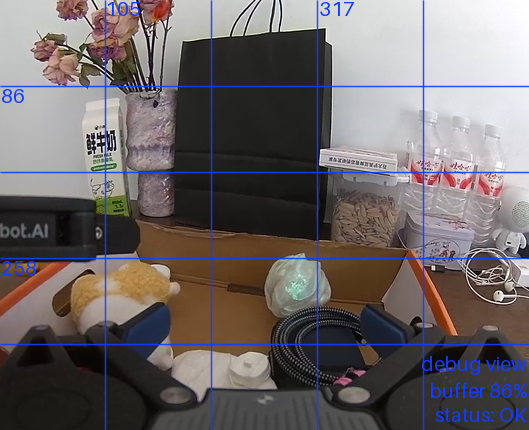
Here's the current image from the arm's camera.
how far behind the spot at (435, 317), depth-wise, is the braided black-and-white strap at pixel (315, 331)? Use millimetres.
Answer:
about 36 mm
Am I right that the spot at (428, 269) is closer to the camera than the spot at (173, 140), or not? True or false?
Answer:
true
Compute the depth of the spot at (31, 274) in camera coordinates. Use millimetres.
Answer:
about 326 mm
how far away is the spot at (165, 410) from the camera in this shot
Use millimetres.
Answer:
about 48 mm
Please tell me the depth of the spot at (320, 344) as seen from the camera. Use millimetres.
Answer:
about 206 mm
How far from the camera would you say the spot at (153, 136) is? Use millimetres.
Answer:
about 495 mm
